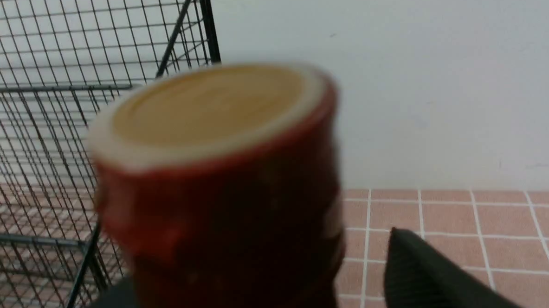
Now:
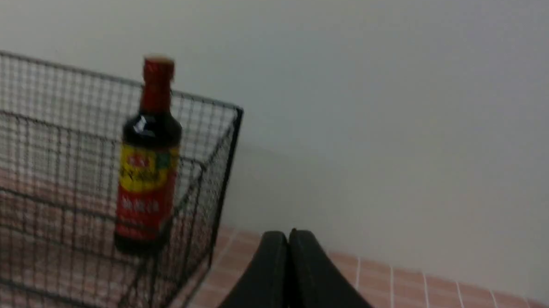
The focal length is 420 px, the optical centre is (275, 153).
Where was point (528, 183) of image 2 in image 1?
out of view
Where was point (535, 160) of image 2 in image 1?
out of view
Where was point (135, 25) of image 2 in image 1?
out of view
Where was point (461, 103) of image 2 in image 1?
out of view
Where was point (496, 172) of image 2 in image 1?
out of view
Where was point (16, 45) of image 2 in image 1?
out of view
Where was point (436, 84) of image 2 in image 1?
out of view
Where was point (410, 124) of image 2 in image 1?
out of view
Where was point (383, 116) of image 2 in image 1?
out of view
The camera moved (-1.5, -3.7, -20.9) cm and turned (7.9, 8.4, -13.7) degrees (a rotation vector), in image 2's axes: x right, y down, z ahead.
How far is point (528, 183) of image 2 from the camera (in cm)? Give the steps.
In image 1: out of view, so can't triangulate
Depth ≈ 56.8 cm
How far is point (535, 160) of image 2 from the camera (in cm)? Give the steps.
In image 1: out of view, so can't triangulate
Depth ≈ 55.4 cm
